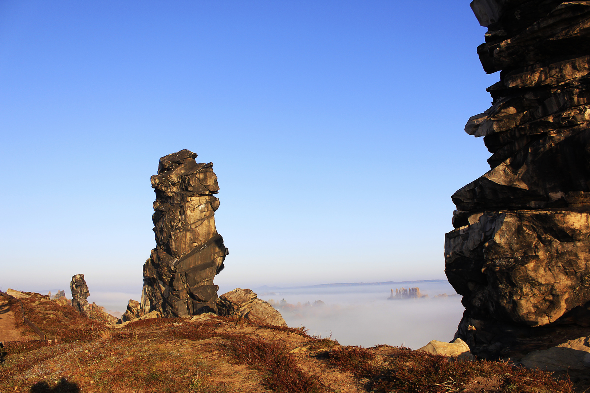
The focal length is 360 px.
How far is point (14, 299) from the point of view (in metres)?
23.5

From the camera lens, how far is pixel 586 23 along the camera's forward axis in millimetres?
20734

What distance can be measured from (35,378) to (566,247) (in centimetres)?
2536

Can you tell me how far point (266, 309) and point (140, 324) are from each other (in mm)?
17469

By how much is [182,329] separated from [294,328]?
23.0 feet

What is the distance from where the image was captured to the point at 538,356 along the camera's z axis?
14.7m

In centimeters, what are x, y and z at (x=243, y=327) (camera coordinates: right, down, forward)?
(-347, 880, 2400)

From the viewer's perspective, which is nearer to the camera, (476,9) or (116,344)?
(116,344)

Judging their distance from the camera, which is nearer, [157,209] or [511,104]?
[511,104]

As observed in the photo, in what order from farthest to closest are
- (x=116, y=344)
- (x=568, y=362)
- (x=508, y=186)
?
(x=508, y=186) > (x=116, y=344) > (x=568, y=362)

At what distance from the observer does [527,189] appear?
2180cm

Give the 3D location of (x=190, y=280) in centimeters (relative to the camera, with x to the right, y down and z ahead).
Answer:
(-1503, 1214, 5141)

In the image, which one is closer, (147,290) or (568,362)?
(568,362)

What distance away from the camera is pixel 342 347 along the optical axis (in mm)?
16750

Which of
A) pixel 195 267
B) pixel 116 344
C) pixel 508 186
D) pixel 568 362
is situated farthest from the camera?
pixel 195 267

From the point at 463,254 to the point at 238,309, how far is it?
90.8 ft

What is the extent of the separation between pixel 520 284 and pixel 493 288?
5.45 ft

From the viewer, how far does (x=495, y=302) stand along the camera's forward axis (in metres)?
20.8

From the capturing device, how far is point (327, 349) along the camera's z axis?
16.9 meters

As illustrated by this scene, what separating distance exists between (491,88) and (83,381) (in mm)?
29759

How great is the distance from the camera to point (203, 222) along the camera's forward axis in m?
53.8

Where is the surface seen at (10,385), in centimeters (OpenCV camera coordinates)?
(-1019, 678, 1280)

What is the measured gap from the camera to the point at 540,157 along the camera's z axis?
2148 centimetres
